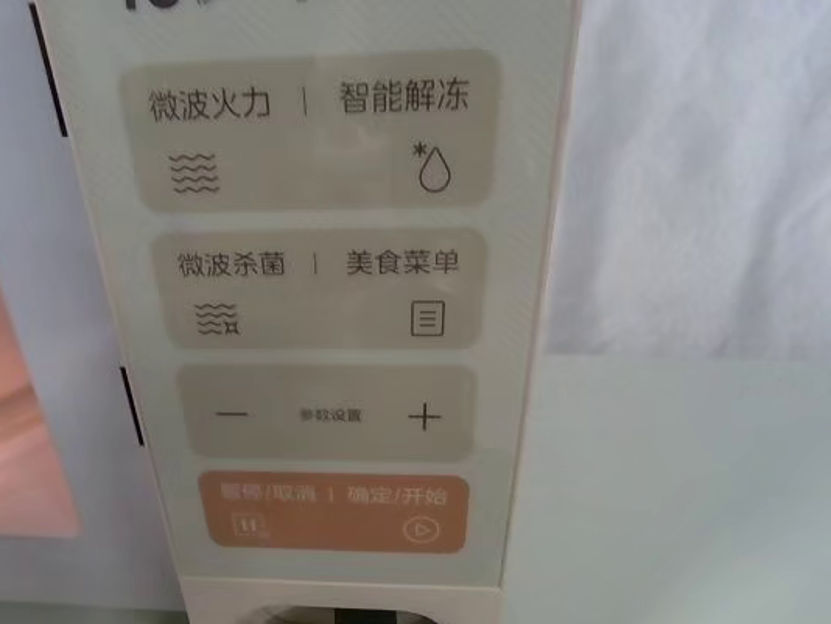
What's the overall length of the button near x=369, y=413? around 57 millimeters
